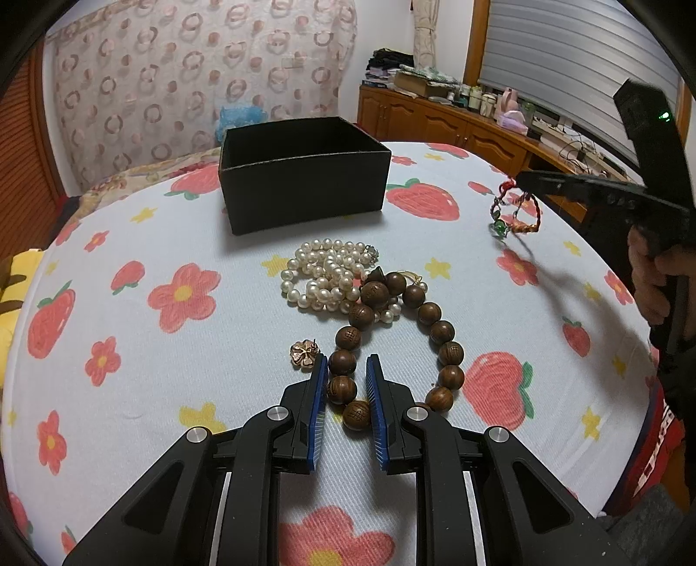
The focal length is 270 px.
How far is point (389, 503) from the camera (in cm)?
8.9
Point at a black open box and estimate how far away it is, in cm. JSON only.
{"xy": [305, 174], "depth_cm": 17.4}
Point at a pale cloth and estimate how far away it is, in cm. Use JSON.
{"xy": [152, 383], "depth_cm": 11.2}
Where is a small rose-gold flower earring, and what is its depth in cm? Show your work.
Location: (305, 354)
Opposite edges: (297, 368), (309, 340)
Span in pixels = √((309 − 297)² + (368 − 340)²) = 30 px
Real span ≈ 1.5 cm
Depth = focal length × real span ÷ span in pixels = 270 × 1.5 ÷ 30 = 13.5 cm
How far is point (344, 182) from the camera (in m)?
0.19
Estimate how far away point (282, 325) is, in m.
0.14
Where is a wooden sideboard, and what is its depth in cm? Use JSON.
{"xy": [457, 126], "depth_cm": 118.5}
